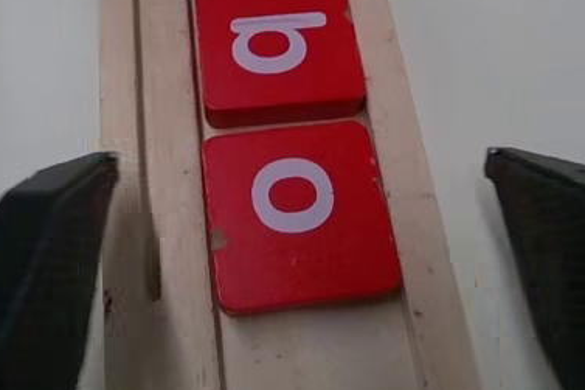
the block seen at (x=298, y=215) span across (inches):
1
